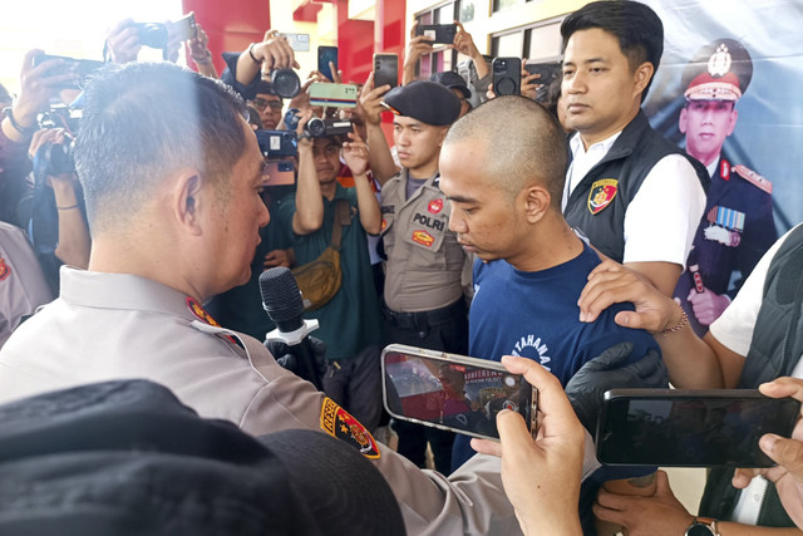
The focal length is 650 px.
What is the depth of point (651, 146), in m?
1.394
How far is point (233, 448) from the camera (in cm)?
44.0
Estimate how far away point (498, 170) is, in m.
1.131
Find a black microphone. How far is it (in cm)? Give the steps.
Position in the image: (290, 319)
Edges: (270, 269), (319, 389)
Size in pixels = √((319 - 270)² + (389 - 269)²) = 130 px
Physical size ≈ 20.5 cm
Distance = focal length × physical size / size in pixels = 650 × 20.5 / 130 = 102.5 cm
